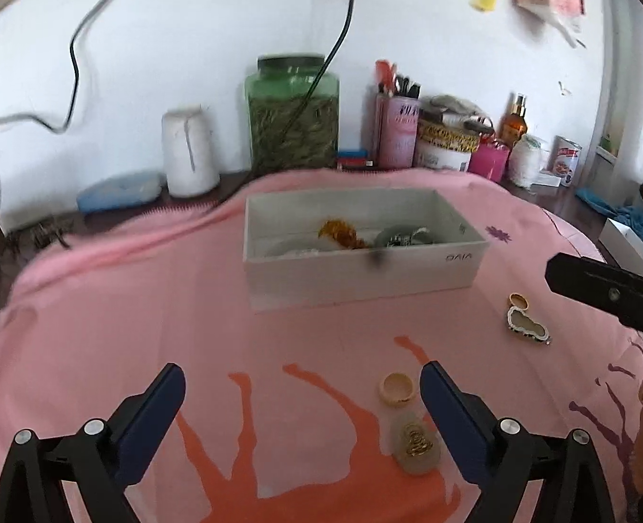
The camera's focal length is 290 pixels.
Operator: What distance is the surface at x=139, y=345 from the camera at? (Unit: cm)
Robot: 17.2 centimeters.
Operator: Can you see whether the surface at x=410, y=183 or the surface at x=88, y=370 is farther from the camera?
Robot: The surface at x=410, y=183.
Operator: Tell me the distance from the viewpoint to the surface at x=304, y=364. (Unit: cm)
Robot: 17.2 centimeters.
